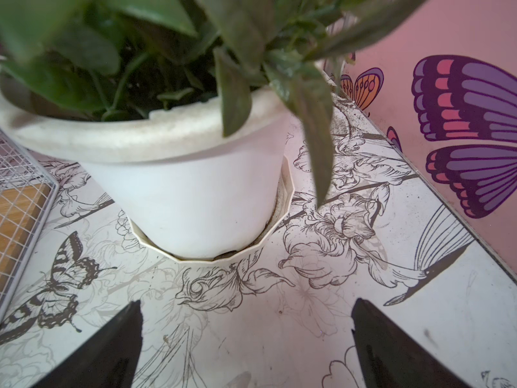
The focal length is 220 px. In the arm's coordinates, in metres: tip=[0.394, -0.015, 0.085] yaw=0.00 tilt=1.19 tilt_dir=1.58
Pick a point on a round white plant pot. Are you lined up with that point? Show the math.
Round white plant pot: at (193, 183)
Where the gripper would land if lowered straight down: (250, 345)
Offset right in the picture ≈ -0.025 m
Offset up in the picture ≈ 0.043 m
Picture right, in the arm's axes = (cos(yaw), sin(yaw)) = (cos(0.00), sin(0.00)) = (1.000, 0.000)
Picture up, in the arm's axes = (-sin(yaw), cos(yaw)) = (0.000, 1.000)
Move = offset right * picture right + offset up * picture up = -0.025 * (1.000, 0.000) + 0.043 * (0.000, 1.000) = (-0.025, 0.043) m
New position = tip + move = (0.394, -0.015) + (-0.025, 0.043) = (0.369, 0.028) m
Distance to move = sqrt((-0.025)^2 + 0.043^2) = 0.050 m
Lined up (within 0.02 m)? 0.050 >= 0.02, so no
